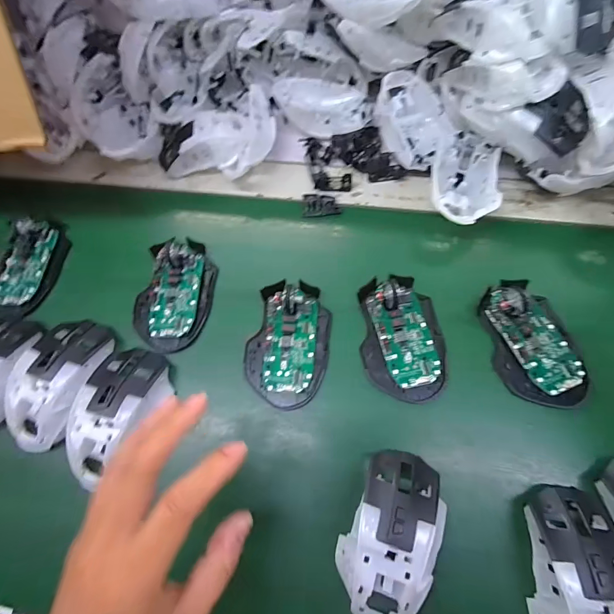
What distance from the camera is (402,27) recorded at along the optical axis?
0.390 meters

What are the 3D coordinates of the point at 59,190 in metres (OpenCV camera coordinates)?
(-0.271, -0.128, 0.393)

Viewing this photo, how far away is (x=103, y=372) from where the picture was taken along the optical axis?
1.005 feet

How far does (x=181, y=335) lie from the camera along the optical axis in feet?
1.085

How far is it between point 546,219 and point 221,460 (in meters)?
0.376

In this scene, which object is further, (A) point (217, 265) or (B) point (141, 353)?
(A) point (217, 265)

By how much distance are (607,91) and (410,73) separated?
0.184 meters

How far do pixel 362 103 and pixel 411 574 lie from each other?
0.451 meters

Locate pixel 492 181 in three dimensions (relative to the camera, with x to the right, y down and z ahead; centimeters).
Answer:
(18.2, -12.3, 34.6)

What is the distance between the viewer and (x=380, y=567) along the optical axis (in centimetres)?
23.7

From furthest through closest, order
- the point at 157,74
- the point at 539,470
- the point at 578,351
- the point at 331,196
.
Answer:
the point at 157,74, the point at 331,196, the point at 578,351, the point at 539,470

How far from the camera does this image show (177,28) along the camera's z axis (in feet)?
1.470

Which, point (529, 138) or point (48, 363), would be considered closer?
point (48, 363)

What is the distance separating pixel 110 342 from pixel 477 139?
1.362 feet

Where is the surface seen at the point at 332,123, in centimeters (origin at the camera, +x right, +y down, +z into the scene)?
(3.0, -21.1, 40.8)

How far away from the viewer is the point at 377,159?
1.275 ft

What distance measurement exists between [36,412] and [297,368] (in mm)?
219

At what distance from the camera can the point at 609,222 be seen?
35.9 cm

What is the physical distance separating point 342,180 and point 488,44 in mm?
168

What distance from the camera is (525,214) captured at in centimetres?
36.2

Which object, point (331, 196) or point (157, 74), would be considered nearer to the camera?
point (331, 196)

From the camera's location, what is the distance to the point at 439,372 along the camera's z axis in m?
0.302

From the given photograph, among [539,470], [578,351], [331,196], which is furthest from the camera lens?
[331,196]
